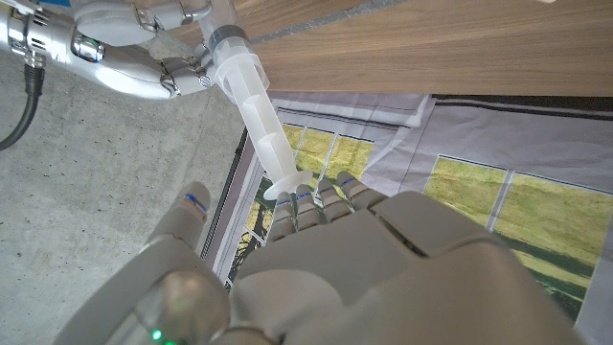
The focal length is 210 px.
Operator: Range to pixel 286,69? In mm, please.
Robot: 652 mm.
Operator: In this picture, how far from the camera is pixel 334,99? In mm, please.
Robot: 677 mm.
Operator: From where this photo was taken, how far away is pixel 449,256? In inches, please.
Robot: 2.2 in.
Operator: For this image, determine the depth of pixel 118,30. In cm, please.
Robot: 21.9 cm.
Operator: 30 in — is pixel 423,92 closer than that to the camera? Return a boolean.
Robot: True
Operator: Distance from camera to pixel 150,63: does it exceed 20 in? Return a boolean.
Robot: False
